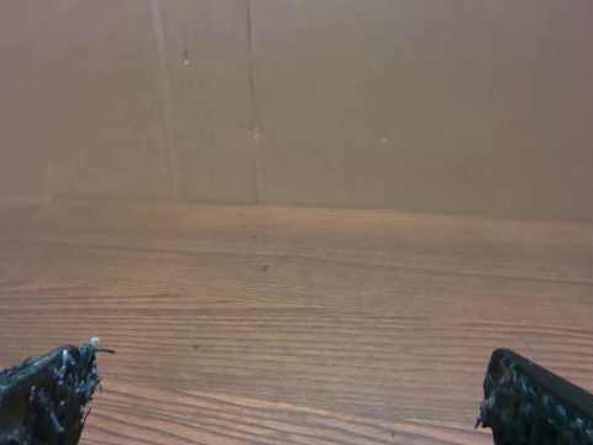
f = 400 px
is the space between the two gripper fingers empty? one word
Yes

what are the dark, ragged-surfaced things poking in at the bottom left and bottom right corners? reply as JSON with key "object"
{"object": "gripper fingers"}

how far is it the brown cardboard wall at (394, 100) to the point at (450, 286)
Measure in cm. Format: JSON
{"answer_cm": 27.0}

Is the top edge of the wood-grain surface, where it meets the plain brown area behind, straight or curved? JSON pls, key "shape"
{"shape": "straight"}

Estimate how far from the lens the brown cardboard wall at (394, 100) is. Measure in cm. Format: JSON
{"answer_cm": 56.0}

